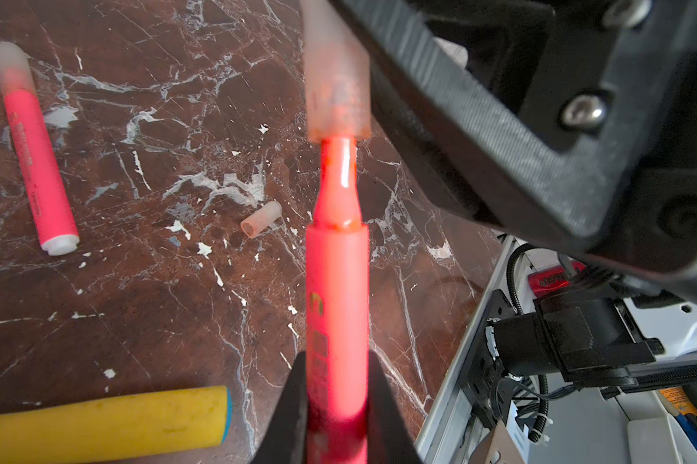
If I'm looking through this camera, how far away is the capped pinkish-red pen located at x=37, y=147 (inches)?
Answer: Approximately 6.6 inches.
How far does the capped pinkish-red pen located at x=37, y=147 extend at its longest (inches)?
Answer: Approximately 5.3 inches.
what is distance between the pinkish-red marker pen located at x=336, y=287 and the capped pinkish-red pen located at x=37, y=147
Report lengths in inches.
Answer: Approximately 8.3 inches.
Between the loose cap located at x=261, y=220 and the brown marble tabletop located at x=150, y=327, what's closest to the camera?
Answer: The brown marble tabletop.
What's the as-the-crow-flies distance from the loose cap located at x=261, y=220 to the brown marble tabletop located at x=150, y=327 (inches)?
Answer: Approximately 3.9 inches.
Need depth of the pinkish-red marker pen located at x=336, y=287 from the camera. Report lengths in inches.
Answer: Approximately 2.4 inches.
